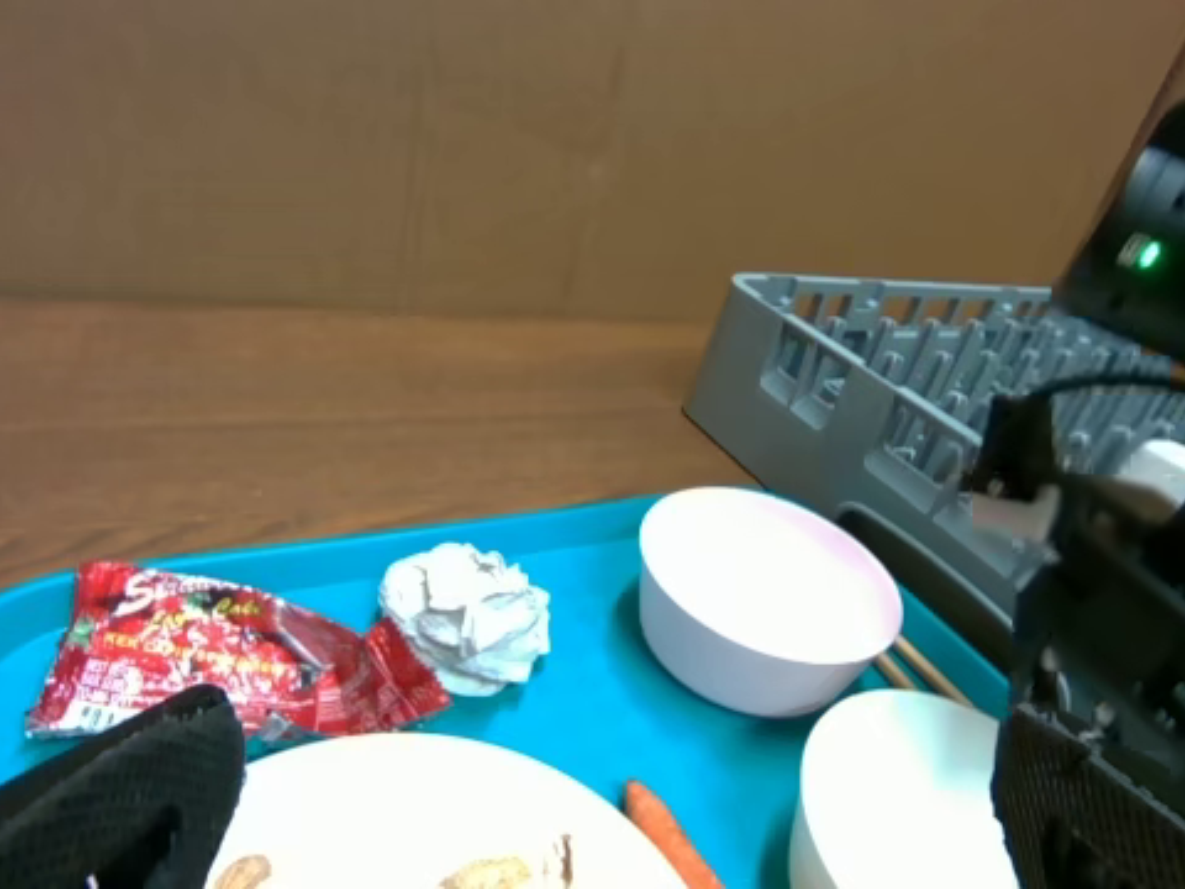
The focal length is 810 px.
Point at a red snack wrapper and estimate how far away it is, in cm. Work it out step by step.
Position in the image: (169, 630)
Endpoints: (61, 649), (411, 653)
Span in the image = sqrt((411 - 61)**2 + (653 - 649)**2) = 350 px
Physical span ~ 11.2 cm
Depth = focal length * physical span / span in the image = 810 * 11.2 / 350 = 25.9 cm
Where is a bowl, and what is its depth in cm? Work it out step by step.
Position in the image: (769, 593)
Endpoints: (640, 601), (899, 601)
Span in the image = 899 - 640 = 259 px
Physical span ~ 11.6 cm
Depth = focal length * physical span / span in the image = 810 * 11.6 / 259 = 36.3 cm
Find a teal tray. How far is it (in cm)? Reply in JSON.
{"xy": [603, 717], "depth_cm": 32.1}
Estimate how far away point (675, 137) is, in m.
0.650
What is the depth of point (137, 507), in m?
0.367
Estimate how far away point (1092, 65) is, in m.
0.804
